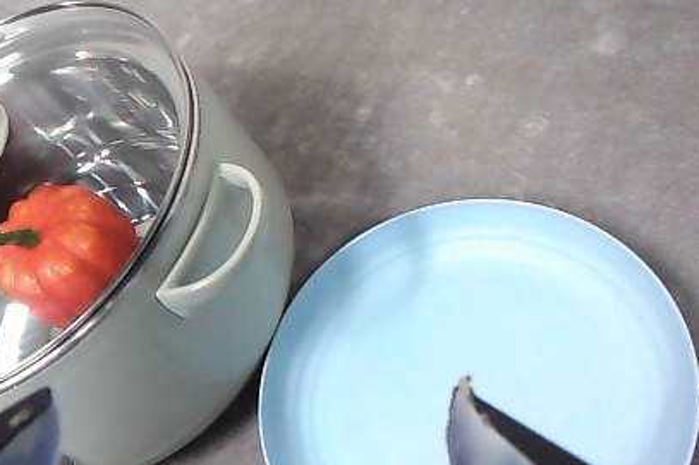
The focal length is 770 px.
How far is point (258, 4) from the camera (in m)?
0.606
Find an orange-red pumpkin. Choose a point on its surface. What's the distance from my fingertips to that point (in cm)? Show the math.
Where the fingertips would meet: pixel (253, 407), depth ≈ 13.4 cm
Orange-red pumpkin: pixel (60, 249), depth ≈ 40.9 cm
Ahead = object depth − fingertip depth = 40.9 − 13.4 = 27.5 cm
Right of the fingertips ≈ -10.2 cm
Down from the fingertips ≈ -3.1 cm
Distance = √(ahead² + right² + down²) = √(27.5² + (-10.2)² + (-3.1)²) = 29.5 cm
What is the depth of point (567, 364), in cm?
36.3
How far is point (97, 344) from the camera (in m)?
0.332
